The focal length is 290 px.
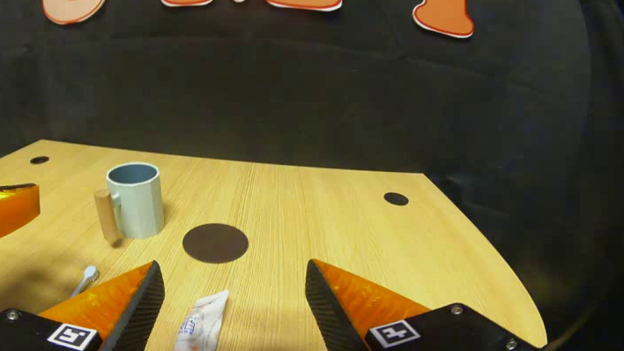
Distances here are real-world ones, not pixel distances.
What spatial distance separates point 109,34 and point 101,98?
17.9cm

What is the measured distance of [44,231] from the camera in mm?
271

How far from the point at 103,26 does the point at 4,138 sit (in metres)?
0.57

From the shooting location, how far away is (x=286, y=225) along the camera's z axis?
42.7 centimetres

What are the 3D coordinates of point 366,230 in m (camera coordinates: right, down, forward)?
(0.090, 0.099, 0.441)

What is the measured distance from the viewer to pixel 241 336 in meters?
0.24

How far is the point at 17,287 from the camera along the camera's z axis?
169mm

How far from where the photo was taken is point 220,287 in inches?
11.44

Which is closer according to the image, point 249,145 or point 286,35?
point 286,35

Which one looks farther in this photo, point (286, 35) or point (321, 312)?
point (286, 35)

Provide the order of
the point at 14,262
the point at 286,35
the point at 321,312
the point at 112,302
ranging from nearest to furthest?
the point at 112,302 < the point at 321,312 < the point at 14,262 < the point at 286,35

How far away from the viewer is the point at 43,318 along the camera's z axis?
53 mm

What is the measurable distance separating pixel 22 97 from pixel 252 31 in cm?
71.4

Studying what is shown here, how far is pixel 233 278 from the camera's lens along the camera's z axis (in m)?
0.31

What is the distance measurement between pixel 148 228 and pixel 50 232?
0.17 meters

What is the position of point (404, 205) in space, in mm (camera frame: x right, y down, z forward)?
(181, 68, 524)

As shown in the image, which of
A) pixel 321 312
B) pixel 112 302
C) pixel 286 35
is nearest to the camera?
pixel 112 302

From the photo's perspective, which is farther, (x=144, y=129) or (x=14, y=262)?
(x=144, y=129)

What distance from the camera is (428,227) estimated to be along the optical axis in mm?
468

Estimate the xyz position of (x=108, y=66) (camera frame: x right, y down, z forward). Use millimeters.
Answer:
(-436, -272, 456)

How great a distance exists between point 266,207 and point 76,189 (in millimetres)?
364

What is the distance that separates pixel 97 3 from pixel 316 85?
530 mm

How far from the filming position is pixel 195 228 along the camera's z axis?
374 millimetres
